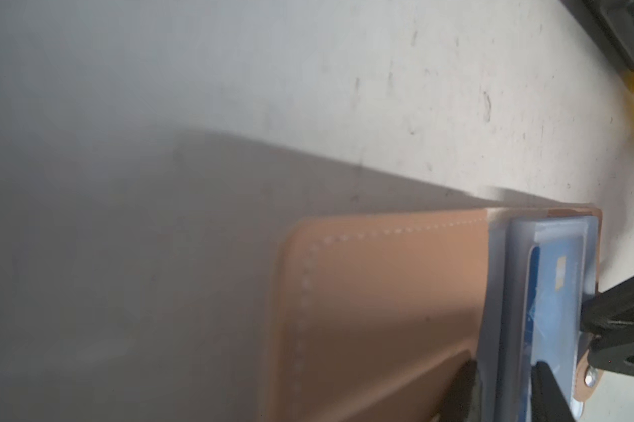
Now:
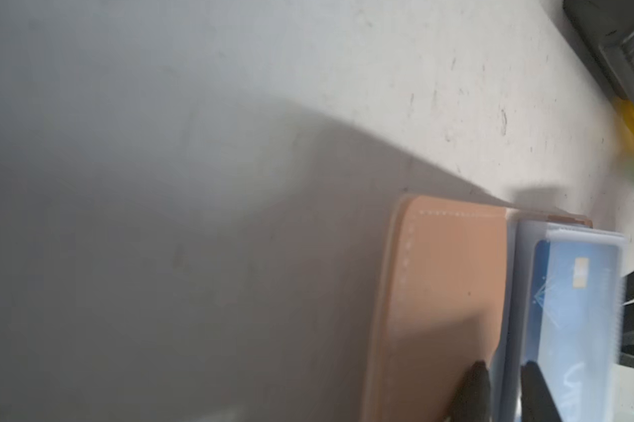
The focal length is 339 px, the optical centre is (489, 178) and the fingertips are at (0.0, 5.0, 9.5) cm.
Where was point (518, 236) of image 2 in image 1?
[508, 238]
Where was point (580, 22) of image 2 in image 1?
out of view
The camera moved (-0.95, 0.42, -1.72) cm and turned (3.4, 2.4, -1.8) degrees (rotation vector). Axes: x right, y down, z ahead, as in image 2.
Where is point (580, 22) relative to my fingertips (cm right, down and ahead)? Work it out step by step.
Match in image 1: out of view, so can't triangulate
Estimated depth ≈ 15.0 cm
Right of the camera ≈ 4.1 cm
Down from the camera ≈ -6.5 cm
From the fingertips = (right, down, depth) − fingertips = (4.1, -6.5, 15.0) − (0.0, 5.0, 9.5) = (4.1, -11.5, 5.5) cm
Between the fingers? no
